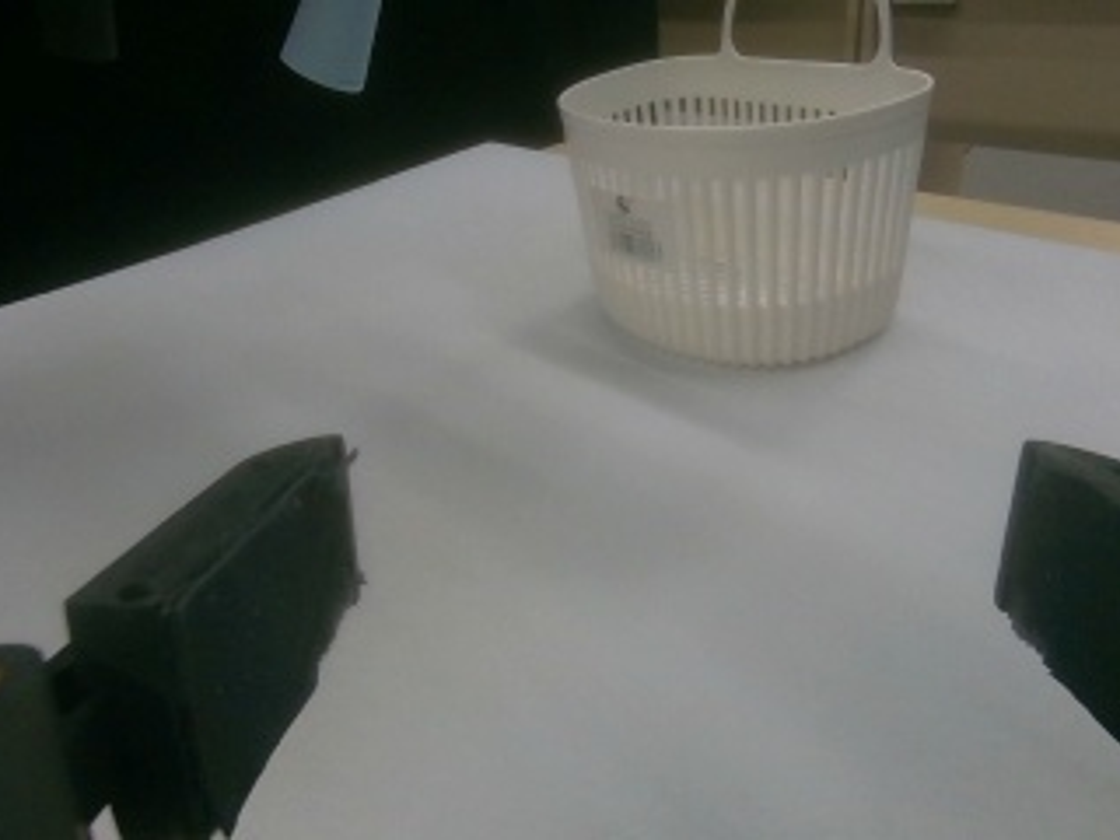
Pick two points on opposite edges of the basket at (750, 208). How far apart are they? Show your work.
Real size ≈ 13.7 cm
Opposite edges: (575, 183), (915, 183)
Size in the image = 915 - 575 = 340 px
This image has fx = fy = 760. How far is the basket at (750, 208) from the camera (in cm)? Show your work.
Depth = focal length * real size / size in the image = 760 * 13.7 / 340 = 30.6 cm
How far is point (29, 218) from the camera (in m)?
0.592
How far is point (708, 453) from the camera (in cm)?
28.2
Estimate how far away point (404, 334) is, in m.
0.384
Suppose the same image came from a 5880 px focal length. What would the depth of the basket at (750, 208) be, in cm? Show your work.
Depth = focal length * real size / size in the image = 5880 * 13.7 / 340 = 236.9 cm
